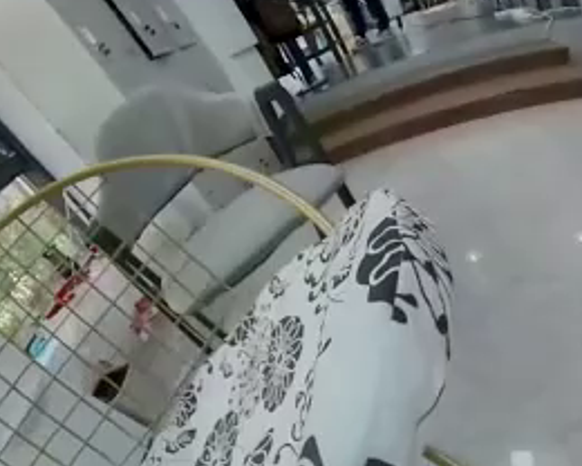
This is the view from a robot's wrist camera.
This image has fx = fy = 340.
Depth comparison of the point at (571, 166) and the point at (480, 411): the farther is the point at (571, 166).
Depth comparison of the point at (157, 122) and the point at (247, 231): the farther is the point at (157, 122).
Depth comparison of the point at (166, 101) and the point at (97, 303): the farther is the point at (97, 303).
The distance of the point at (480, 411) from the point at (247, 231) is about 606 mm.
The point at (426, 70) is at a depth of 2053 mm.
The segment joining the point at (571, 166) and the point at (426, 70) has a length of 1240 mm.
